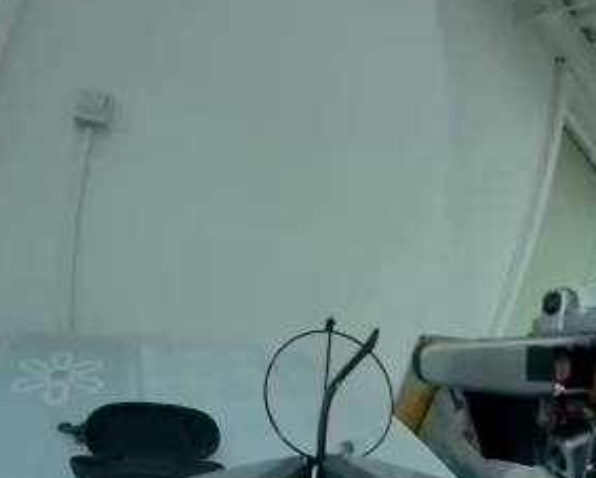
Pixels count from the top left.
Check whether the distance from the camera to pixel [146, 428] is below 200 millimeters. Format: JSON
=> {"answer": false}
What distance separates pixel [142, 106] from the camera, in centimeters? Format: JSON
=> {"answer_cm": 78.7}
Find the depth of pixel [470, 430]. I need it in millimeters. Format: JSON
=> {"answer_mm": 175}
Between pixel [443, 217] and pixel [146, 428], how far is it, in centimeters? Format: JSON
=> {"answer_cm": 124.9}
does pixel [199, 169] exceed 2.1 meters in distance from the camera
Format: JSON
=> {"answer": false}
